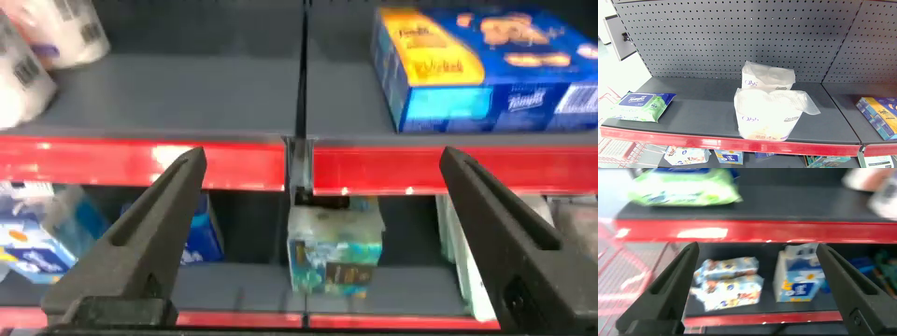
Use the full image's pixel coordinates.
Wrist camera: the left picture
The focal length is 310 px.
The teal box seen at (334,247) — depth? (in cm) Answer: 44.0
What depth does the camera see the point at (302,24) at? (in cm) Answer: 41.5
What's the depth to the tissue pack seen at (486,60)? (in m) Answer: 0.234
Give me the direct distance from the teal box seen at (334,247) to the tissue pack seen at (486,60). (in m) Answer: 0.299
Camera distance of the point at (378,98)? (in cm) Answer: 28.9
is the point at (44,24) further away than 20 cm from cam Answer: yes
